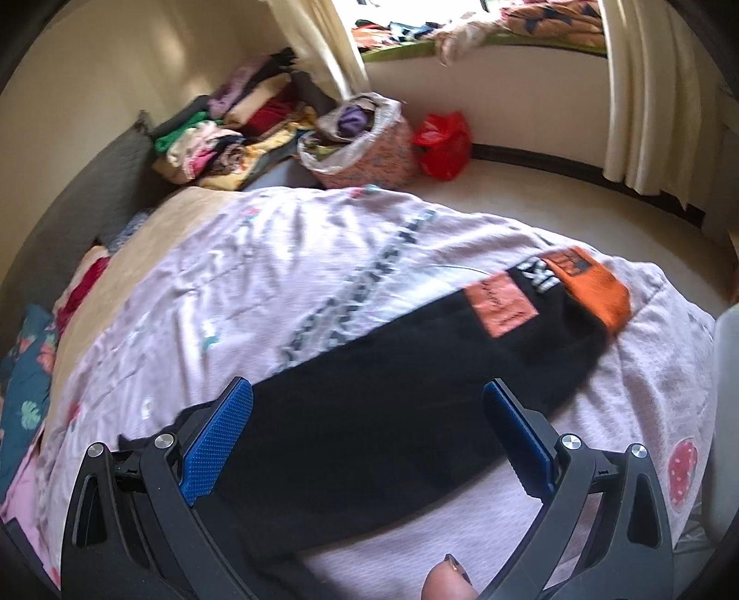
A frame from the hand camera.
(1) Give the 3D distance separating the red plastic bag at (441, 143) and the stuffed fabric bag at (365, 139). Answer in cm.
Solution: 34.0 centimeters.
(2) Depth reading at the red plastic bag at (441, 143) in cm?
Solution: 109.3 centimeters.
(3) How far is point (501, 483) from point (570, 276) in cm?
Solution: 16.1 centimeters.
